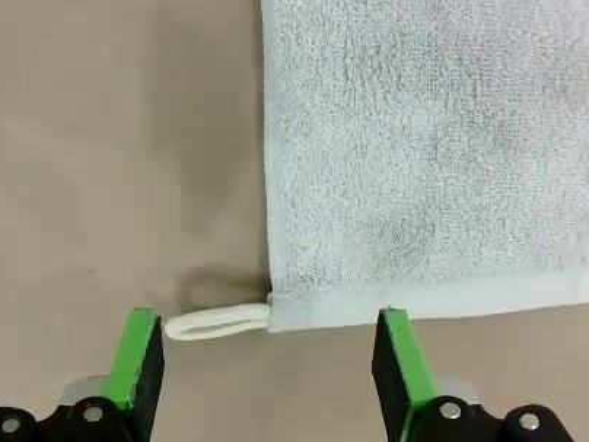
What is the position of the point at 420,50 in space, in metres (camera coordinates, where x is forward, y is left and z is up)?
(0.155, -0.040, 0.052)

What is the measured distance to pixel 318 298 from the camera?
189 mm

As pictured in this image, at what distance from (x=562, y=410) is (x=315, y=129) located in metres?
0.189

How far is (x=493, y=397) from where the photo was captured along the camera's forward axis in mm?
220

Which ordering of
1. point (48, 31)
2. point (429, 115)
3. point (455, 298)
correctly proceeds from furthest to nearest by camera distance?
point (455, 298), point (429, 115), point (48, 31)

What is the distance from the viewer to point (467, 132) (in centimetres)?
16.7

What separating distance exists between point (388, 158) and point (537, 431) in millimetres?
99

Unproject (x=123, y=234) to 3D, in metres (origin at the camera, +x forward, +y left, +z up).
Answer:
(0.174, 0.058, -0.005)

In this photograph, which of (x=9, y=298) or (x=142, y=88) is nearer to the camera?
(x=142, y=88)

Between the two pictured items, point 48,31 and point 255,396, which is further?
point 255,396

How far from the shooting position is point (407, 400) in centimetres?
10.8

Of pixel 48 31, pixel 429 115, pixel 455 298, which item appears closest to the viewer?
pixel 48 31

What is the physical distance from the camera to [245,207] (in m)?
0.173

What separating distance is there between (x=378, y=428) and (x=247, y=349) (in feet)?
0.243

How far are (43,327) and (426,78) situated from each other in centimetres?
16.7

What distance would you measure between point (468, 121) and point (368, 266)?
0.198ft

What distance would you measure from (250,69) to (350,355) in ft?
0.375

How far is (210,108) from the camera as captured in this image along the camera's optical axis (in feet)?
0.519

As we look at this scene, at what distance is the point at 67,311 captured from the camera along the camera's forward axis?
0.611ft

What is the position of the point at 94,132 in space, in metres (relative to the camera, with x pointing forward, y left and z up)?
(0.158, 0.063, 0.028)

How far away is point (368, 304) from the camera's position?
0.192 m

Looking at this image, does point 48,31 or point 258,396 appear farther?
point 258,396

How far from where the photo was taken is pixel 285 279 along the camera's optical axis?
0.607 ft
